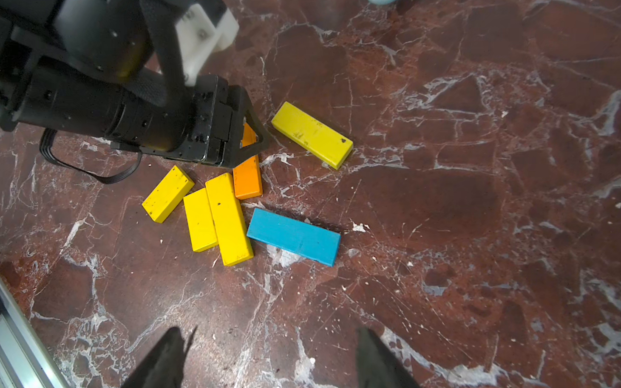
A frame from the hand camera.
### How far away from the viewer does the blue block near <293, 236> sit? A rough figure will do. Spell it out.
two hundred eighty-five millimetres

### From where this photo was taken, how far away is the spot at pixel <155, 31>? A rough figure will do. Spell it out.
one hundred twenty-six millimetres

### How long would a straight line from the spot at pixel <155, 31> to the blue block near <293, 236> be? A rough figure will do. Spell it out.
two hundred two millimetres

